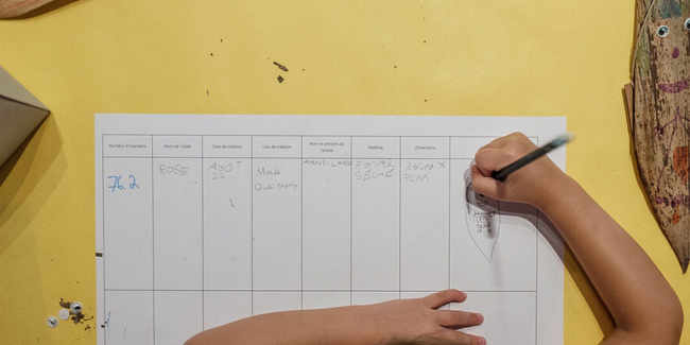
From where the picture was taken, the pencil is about 37.7 cm away.
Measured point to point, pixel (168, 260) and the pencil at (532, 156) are 34.8 cm apart.
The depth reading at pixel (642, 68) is 43.1 cm.
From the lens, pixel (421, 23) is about 43.9 cm away.
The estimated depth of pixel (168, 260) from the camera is 44.1 cm.
